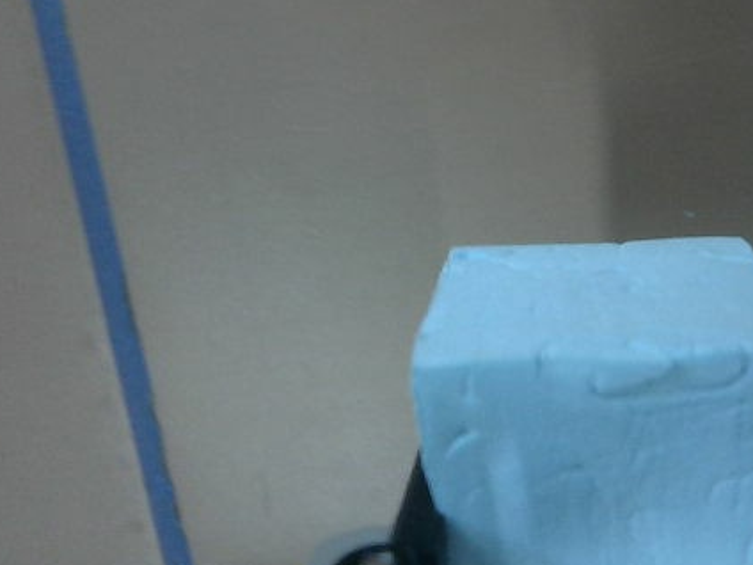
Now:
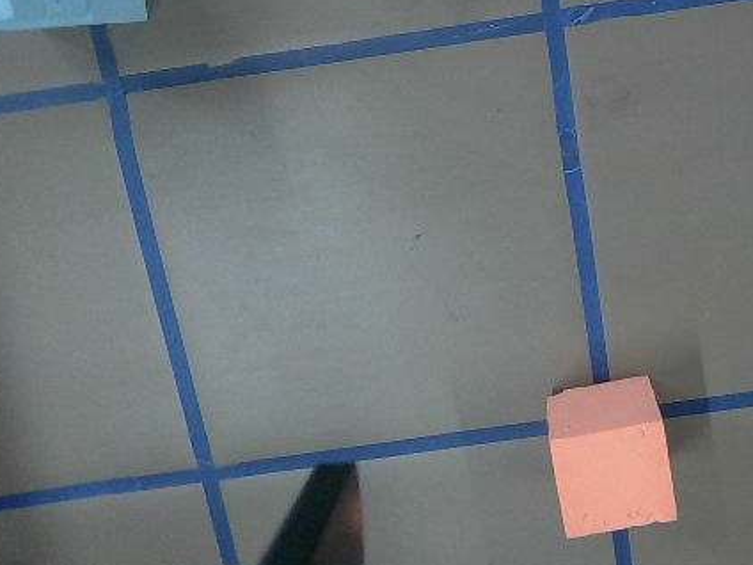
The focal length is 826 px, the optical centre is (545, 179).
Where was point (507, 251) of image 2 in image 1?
out of view
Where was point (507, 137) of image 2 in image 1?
out of view
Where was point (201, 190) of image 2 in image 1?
out of view
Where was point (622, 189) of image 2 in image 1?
out of view
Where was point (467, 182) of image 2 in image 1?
out of view
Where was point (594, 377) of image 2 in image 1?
out of view
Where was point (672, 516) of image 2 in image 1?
out of view
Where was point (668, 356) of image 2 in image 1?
out of view
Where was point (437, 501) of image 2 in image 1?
out of view
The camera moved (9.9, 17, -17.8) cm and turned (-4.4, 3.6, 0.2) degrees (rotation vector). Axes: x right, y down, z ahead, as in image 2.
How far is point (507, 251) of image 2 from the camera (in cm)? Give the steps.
In image 1: out of view, so can't triangulate
Depth ≈ 47.5 cm
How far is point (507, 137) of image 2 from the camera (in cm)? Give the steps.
In image 1: out of view, so can't triangulate
Depth ≈ 46.2 cm
